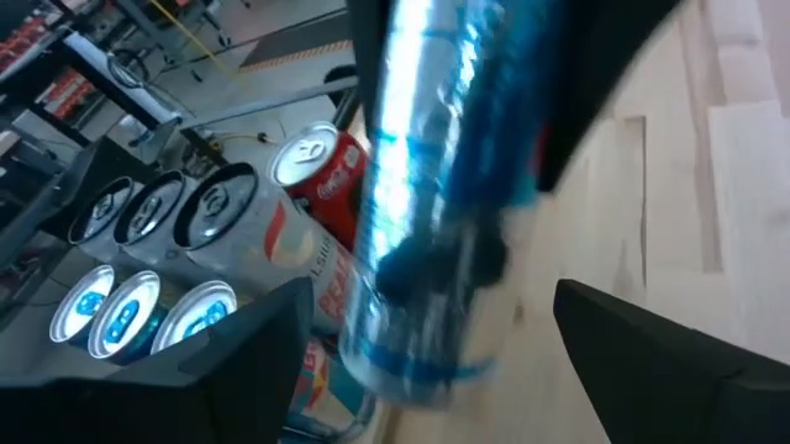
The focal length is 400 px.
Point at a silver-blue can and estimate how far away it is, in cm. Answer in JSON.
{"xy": [470, 73], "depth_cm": 8.8}
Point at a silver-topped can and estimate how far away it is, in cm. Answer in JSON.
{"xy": [245, 233], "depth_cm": 18.5}
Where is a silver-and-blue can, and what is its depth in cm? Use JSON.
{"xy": [132, 312], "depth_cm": 21.7}
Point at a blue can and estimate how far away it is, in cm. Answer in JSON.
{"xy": [333, 405], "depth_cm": 23.3}
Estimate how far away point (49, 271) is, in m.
2.343
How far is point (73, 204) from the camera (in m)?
1.832
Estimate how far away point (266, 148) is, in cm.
245.2
